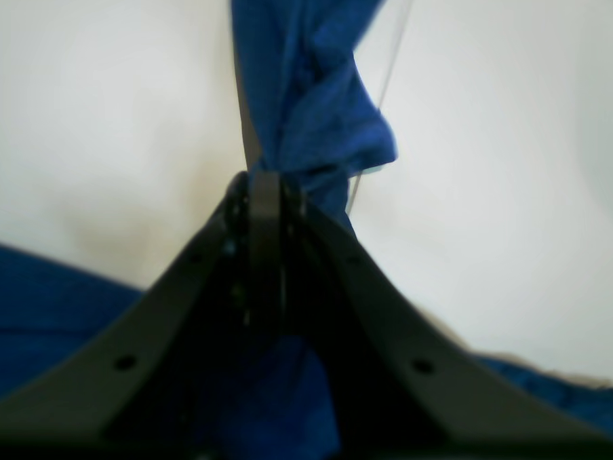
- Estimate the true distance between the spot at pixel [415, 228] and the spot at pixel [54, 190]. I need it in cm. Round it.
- 19 centimeters
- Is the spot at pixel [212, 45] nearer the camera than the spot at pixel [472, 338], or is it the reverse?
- The spot at pixel [212, 45]
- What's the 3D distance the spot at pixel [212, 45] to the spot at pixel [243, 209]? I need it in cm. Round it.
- 12 centimeters
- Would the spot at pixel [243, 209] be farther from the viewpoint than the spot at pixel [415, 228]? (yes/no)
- No
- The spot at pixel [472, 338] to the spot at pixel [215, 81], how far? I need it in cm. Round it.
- 20 centimeters
